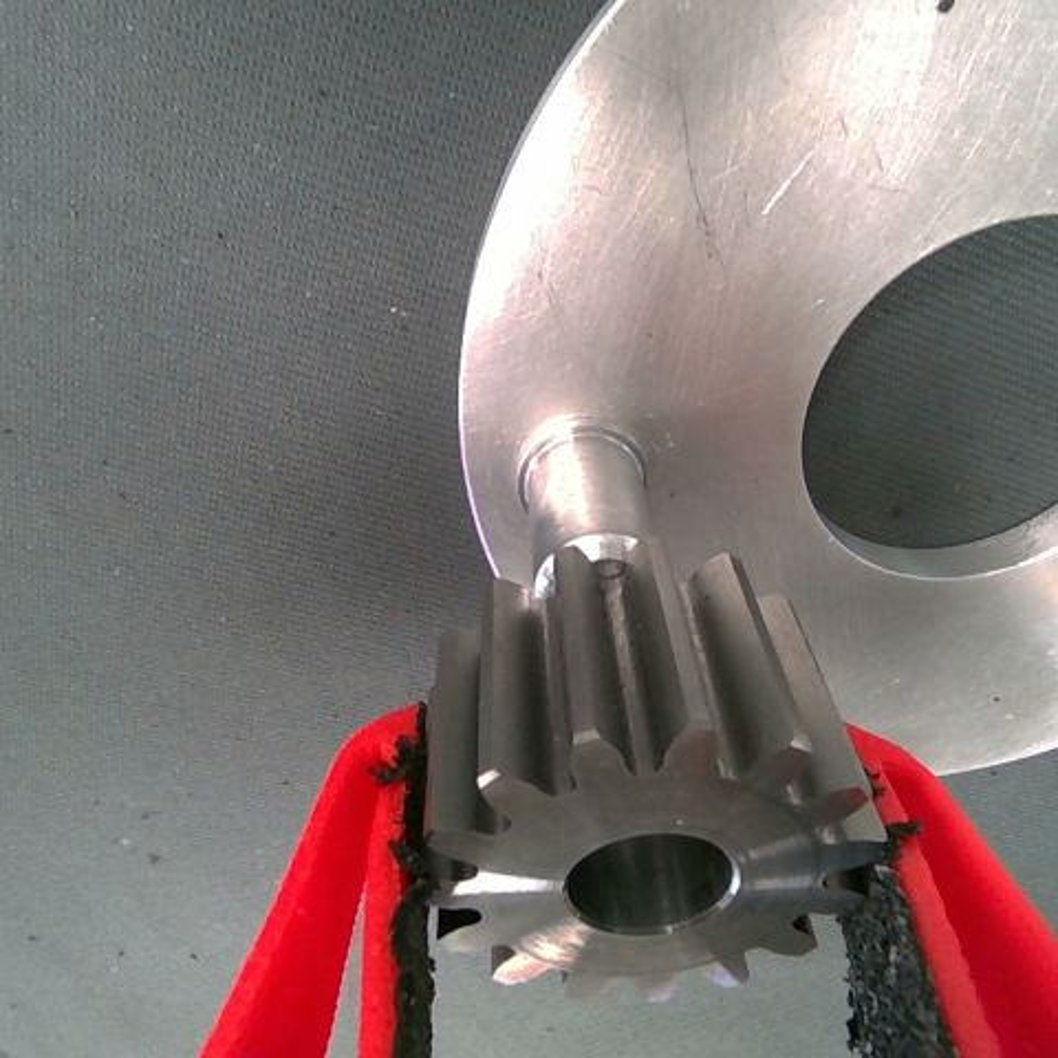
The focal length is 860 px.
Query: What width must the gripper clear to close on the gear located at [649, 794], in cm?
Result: 3.7 cm
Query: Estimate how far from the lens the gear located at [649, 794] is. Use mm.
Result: 71 mm
